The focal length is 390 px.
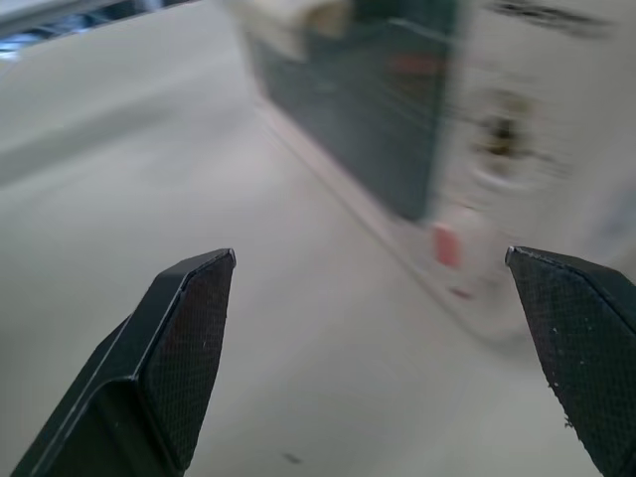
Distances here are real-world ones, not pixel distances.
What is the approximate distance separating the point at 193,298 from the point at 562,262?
0.249 ft

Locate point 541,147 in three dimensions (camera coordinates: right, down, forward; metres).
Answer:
(0.078, -0.031, 0.134)

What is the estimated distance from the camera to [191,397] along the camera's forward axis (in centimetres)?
7.2

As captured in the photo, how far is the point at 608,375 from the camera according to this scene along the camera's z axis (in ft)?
0.218

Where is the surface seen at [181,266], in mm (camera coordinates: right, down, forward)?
(-28, 6, 83)

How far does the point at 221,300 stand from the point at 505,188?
0.118 metres

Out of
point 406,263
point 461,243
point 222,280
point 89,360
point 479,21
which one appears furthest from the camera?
point 406,263

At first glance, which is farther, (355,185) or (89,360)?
(355,185)

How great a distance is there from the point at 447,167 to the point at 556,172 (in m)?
0.046

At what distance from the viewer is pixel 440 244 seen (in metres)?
0.199

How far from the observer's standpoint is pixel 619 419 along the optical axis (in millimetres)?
65

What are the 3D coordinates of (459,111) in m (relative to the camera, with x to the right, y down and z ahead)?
(0.057, -0.050, 0.152)

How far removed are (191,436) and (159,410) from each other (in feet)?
0.046

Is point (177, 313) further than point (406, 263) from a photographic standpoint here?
No

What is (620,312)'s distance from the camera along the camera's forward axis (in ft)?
0.217

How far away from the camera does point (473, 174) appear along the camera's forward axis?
16.1 centimetres

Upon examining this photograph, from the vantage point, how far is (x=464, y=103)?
14.8 cm

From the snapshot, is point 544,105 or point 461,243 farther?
point 461,243

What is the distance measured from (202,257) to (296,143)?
0.993ft

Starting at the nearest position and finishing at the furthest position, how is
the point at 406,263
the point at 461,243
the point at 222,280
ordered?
1. the point at 222,280
2. the point at 461,243
3. the point at 406,263

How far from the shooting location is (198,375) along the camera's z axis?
76 millimetres

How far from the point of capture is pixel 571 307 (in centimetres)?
7.7
